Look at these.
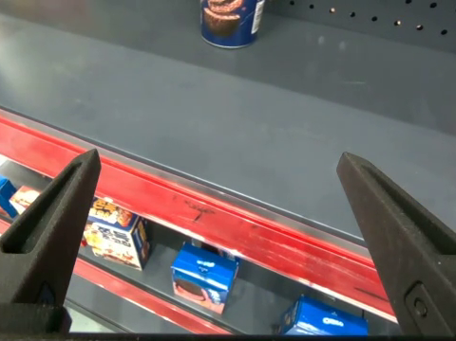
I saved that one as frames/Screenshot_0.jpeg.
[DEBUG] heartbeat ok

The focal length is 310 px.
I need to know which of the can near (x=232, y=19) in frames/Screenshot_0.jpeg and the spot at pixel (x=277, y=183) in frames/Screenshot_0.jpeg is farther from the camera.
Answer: The can near (x=232, y=19) in frames/Screenshot_0.jpeg
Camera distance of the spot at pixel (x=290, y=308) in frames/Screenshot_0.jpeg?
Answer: 493 millimeters
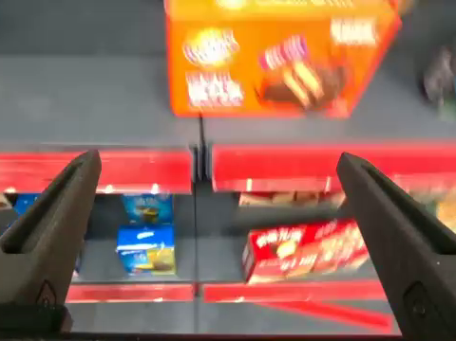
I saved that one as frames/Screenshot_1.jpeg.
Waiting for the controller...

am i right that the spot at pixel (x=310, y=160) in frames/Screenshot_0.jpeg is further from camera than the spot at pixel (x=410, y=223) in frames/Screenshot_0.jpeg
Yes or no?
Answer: Yes
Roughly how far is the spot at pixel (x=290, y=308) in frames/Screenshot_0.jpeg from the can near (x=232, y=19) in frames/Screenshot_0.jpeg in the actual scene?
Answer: 425 millimeters
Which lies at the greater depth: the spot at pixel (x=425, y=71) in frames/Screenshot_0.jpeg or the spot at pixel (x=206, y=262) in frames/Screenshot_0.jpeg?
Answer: The spot at pixel (x=206, y=262) in frames/Screenshot_0.jpeg
